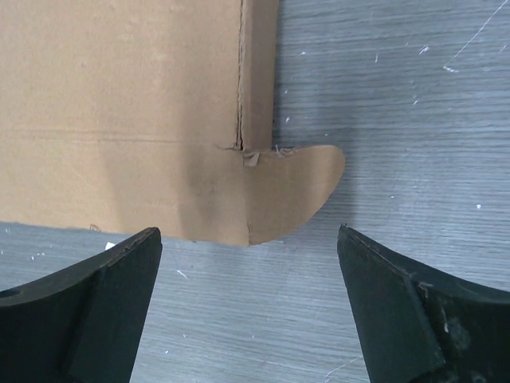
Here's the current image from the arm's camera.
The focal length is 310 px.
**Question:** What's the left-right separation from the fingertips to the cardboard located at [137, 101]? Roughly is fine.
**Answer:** 6 cm to the left

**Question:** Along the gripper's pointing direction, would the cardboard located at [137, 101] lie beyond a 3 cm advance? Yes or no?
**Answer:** yes

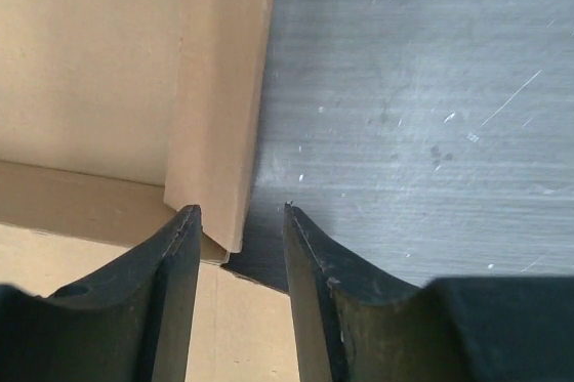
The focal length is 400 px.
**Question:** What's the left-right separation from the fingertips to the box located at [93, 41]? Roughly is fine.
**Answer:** 9 cm to the left

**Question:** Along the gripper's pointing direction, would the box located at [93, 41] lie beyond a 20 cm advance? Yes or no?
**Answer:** no

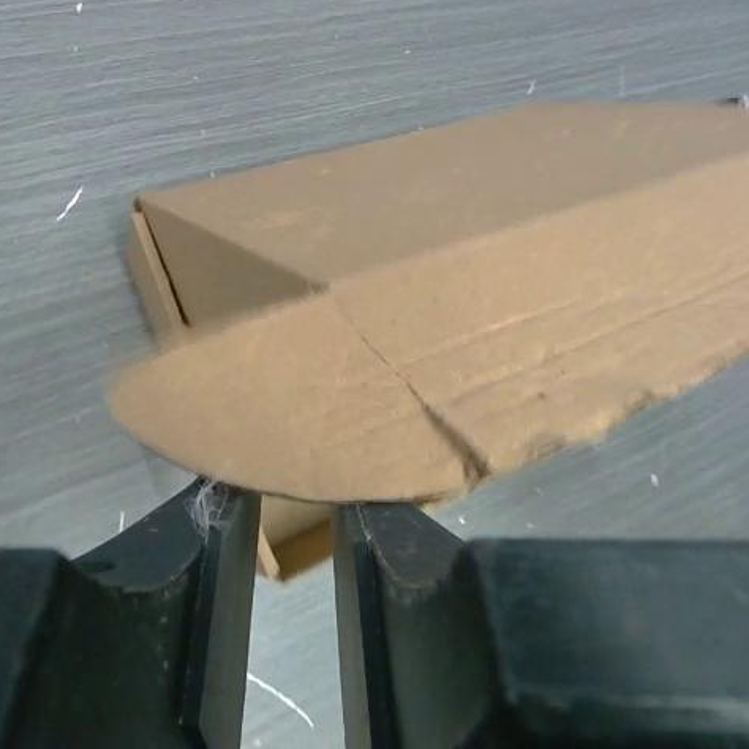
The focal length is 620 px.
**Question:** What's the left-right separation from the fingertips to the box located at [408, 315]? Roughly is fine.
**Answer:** 3 cm to the right

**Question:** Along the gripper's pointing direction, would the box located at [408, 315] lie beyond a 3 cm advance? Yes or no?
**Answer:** no

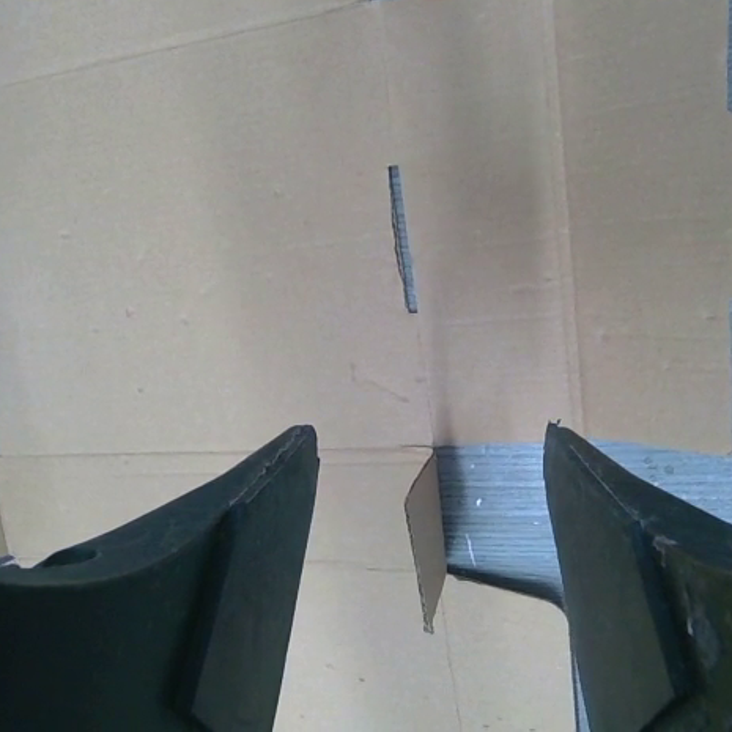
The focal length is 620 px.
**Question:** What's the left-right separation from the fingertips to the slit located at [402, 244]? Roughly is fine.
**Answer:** 1 cm to the left

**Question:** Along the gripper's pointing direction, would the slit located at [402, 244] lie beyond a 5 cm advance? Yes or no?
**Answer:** yes

